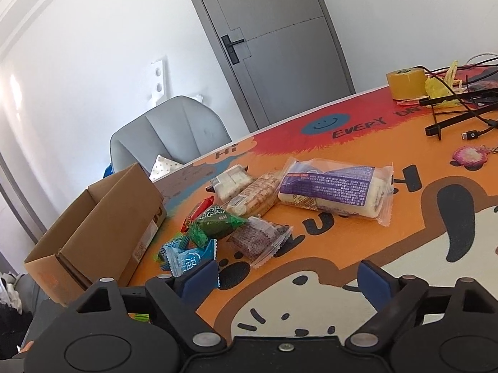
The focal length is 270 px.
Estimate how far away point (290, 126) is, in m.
0.54
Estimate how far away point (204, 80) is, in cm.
174.9
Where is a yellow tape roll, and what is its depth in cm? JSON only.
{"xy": [407, 83], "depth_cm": 42.6}
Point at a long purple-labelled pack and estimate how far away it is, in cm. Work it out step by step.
Location: (343, 189)
Endpoints: (334, 212), (338, 162)
Size in the image = √((338 - 334)² + (212 - 162)²) = 50 px
Actual size ≈ 4.7 cm
Distance = focal length · actual size / size in the image = 270 · 4.7 / 50 = 25.4 cm
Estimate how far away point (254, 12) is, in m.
1.55
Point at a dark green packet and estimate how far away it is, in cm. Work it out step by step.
Location: (215, 222)
Endpoints: (205, 211), (224, 237)
Size in the image = √((224 - 205)² + (237 - 211)²) = 32 px
Actual size ≈ 3.2 cm
Distance = focal length · actual size / size in the image = 270 · 3.2 / 32 = 27.0 cm
